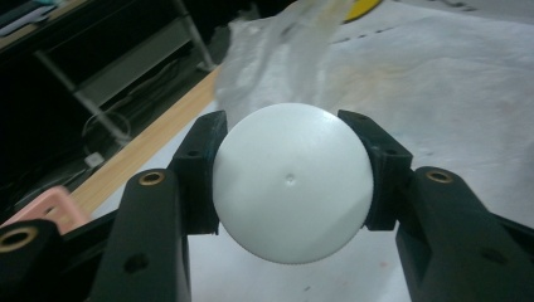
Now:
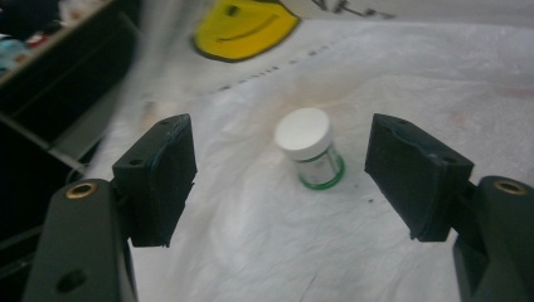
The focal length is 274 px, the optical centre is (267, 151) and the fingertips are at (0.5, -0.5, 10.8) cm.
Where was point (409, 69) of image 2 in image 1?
[463, 55]
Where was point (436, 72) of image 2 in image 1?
[484, 59]
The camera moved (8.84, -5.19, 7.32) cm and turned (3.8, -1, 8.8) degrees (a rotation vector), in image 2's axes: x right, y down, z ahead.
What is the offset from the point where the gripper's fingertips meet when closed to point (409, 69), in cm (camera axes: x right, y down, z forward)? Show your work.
Match in image 1: (463, 55)
Lens distortion: small
Corrected for the turn = (463, 55) rotated by (-3.8, 1, -8.8) degrees = (450, 45)
Shift in x = 450 - 409 = 41 px
Pixels from centre = 450 - 267 = 183 px
Depth = (focal length * move right - pixels from centre * move ahead) / shift = (274 * 8.84 - 183 * 7.32) / 41 = (2422.16 - 1339.56) / 41 = 1082.6 / 41 = 26.4 cm
Right of the camera: about 13.9 cm
Down from the camera: about -7.9 cm
From the fingertips = (right, down, depth) - fingertips = (13.9, -7.9, 26.4) - (0.5, -0.5, 10.8) = (13.4, -7.4, 15.6) cm
Would the fingertips close on that exact spot? no
